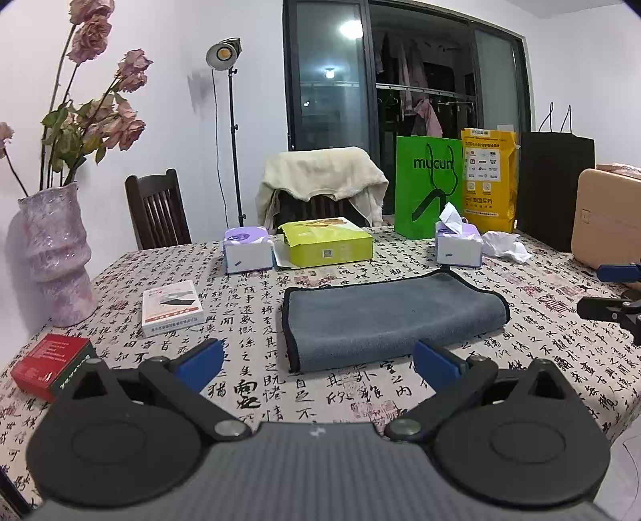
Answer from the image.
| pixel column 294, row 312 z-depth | 16.3 inches |
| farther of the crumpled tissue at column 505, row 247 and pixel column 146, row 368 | The crumpled tissue at column 505, row 247 |
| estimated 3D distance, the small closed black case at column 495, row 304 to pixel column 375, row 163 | Can't see any small closed black case |
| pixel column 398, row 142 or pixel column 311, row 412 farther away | Pixel column 398, row 142 |
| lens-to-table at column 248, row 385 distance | 11.7 inches |
